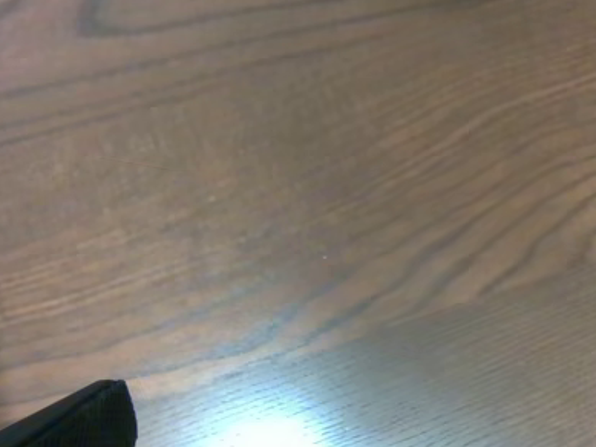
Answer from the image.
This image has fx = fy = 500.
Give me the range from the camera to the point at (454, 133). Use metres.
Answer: 0.329 metres.
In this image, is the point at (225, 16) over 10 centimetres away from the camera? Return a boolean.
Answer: True
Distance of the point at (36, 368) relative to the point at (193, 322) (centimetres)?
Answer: 11.2 centimetres.
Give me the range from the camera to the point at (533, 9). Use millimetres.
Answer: 323 millimetres.
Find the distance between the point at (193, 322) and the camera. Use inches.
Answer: 13.7 inches.
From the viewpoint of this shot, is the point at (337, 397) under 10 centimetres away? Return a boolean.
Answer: False
